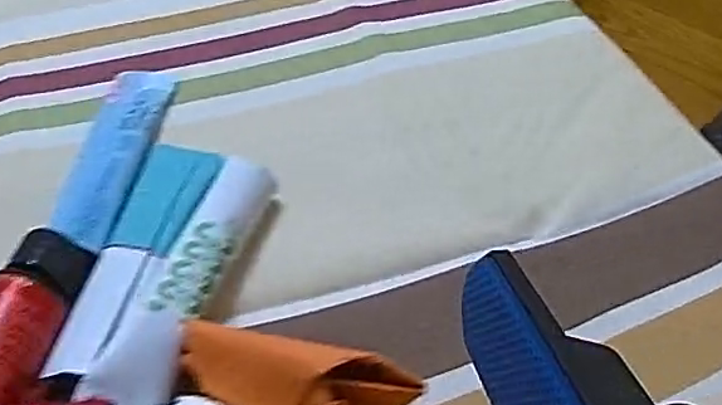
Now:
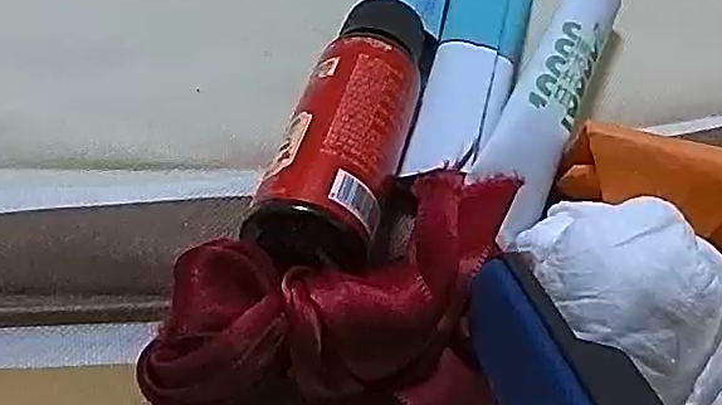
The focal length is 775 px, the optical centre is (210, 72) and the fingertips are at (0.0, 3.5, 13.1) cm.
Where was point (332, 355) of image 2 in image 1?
out of view
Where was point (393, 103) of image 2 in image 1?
[23, 325]
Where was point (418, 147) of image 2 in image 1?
[51, 357]
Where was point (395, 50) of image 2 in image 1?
[34, 284]
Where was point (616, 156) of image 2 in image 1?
[206, 350]
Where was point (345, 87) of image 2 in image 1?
out of view
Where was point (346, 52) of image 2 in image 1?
out of view
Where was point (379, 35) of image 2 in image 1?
[24, 271]
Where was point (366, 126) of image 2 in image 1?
out of view
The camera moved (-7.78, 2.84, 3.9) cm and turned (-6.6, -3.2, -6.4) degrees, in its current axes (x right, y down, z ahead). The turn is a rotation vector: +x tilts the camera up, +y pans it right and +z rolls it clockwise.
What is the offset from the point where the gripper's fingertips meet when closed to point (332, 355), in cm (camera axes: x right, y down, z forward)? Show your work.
Match in image 1: out of view, so can't triangulate
Depth by eye ≈ 11.3 cm
Right of the camera ≈ 1.9 cm
Down from the camera ≈ 4.4 cm
Offset = (right, down, depth) - fingertips = (1.9, 4.4, 11.3) - (0.0, 3.5, 13.1) = (1.9, 0.9, -1.8) cm
Would the fingertips close on that exact spot? yes
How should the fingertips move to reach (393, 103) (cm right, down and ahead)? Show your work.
Match in image 1: (23, 325)
Lens distortion: large, but it has little effect on this depth
Without the rotation = (23, 325) rotated by (6.6, 3.2, 6.4) degrees = (52, 208)
Parallax in x = 52 - 393 = -341 px
Pixels from centre = 52 - 210 = -158 px
Depth = (focal length * move right - pixels from centre * move ahead) / parallax = (775 * (-7.78) - (-158) * 3.9) / (-341) = (-6029.5 - (-616.2)) / (-341) = -5413.3 / (-341) = 15.9 cm
Right of the camera = (x - centre x) * depth / focal length = (393 - 210) * 15.9 / 775 = 3.8 cm
Down from the camera = (y - centre y) * depth / focal length = (103 - 72) * 15.9 / 775 = 0.6 cm
Offset = (right, down, depth) - fingertips = (3.8, 0.6, 15.9) - (0.0, 3.5, 13.1) = (3.8, -2.9, 2.8) cm
Would the fingertips close on that exact spot? no
